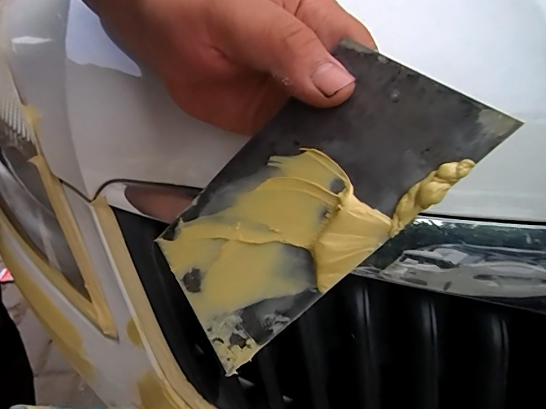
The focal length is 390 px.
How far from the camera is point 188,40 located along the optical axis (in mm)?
168

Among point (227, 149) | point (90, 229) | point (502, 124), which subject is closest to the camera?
point (502, 124)

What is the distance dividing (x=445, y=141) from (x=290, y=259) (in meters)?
0.072

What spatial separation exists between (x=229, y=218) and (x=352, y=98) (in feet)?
0.242

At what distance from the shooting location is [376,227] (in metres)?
0.141

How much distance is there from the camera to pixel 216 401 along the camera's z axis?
311 millimetres

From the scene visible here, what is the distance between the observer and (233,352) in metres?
0.163

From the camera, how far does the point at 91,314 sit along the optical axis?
0.357 metres

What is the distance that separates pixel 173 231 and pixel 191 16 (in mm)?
99

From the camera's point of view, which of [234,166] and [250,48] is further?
[234,166]

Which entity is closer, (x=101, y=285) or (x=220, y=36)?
(x=220, y=36)

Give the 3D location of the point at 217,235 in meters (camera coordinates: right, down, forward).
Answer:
(-0.026, 0.014, 0.179)

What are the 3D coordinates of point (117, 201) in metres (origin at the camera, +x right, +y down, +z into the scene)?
(-0.118, -0.002, 0.290)

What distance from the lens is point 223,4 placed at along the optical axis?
15.7cm

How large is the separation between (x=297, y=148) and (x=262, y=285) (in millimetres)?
60

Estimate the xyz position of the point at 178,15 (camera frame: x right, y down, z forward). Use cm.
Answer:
(-4.1, -8.2, 16.7)

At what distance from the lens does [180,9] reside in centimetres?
16.7

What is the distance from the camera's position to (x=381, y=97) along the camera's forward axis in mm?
153

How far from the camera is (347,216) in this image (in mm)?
143

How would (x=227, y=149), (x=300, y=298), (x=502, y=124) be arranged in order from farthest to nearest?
(x=227, y=149)
(x=300, y=298)
(x=502, y=124)

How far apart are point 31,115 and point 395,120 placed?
319 millimetres

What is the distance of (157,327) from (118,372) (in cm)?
8.7
